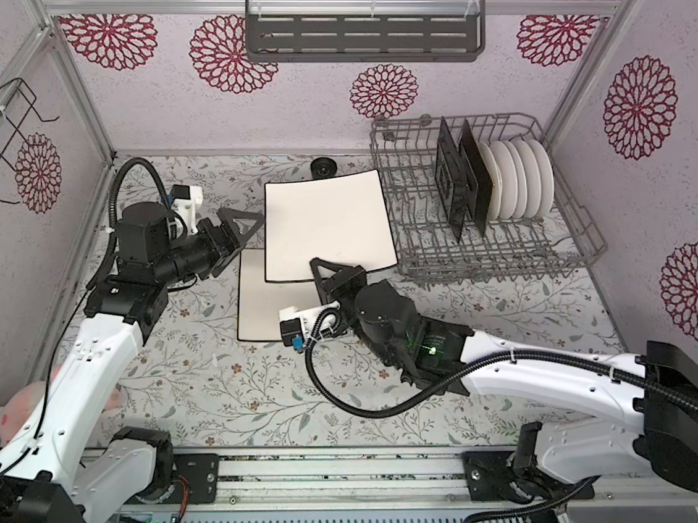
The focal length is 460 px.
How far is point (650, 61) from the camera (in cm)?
90.4
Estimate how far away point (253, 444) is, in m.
0.789
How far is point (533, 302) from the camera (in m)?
0.963
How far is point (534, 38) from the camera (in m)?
1.035
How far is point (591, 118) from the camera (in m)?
1.091
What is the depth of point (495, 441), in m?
0.795
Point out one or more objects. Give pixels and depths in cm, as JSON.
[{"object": "grey wire dish rack", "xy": [482, 199], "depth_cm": 98.1}]
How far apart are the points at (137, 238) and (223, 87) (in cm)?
64.1
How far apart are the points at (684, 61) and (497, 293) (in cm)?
54.5
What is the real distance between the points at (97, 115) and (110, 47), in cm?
20.7
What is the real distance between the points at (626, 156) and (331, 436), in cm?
83.1
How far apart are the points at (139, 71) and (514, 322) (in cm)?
99.5
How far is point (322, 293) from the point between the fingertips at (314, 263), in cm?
9.4
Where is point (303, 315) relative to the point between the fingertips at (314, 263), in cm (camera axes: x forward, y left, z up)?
-9.7, 1.7, -6.0
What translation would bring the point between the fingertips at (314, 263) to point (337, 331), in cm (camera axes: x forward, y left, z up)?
-10.7, -3.1, -7.9
